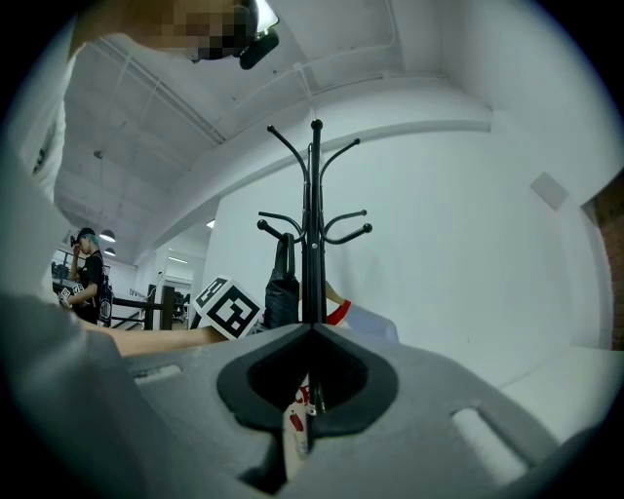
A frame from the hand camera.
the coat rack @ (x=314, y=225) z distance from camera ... 357 mm
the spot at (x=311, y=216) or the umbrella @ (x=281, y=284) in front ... The umbrella @ (x=281, y=284)
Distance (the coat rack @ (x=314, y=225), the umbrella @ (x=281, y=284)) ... 165 mm
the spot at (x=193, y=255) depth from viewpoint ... 3767 mm
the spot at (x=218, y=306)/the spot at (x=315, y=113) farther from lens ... The spot at (x=315, y=113)
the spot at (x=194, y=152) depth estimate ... 2207 mm
